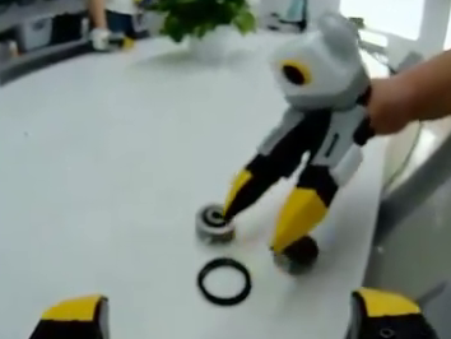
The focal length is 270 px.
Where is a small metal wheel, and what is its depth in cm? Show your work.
Position in the image: (210, 227)
Endpoints: (214, 204), (214, 242)
Size in pixels = 242 - 204 = 38 px
Real size ≈ 3.9 cm
Distance from the camera = focal length × real size / size in pixels = 270 × 3.9 / 38 = 27.7 cm
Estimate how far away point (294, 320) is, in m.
0.196
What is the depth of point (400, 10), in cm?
343.6
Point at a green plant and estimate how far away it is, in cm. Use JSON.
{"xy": [199, 5], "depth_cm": 71.4}
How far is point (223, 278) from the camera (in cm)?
23.0
